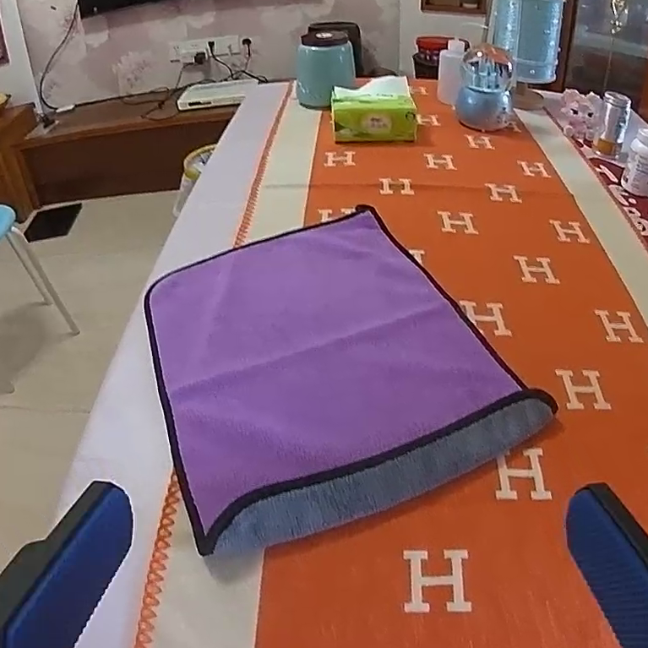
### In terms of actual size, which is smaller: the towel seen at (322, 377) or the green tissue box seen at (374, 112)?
green tissue box

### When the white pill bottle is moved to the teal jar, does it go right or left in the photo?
left

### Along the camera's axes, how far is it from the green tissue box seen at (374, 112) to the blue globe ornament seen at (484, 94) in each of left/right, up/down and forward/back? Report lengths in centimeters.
19.4 right / 6.6 up / 4.0 forward

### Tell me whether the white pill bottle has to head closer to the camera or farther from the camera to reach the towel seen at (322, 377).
closer

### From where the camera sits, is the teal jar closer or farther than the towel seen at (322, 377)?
farther

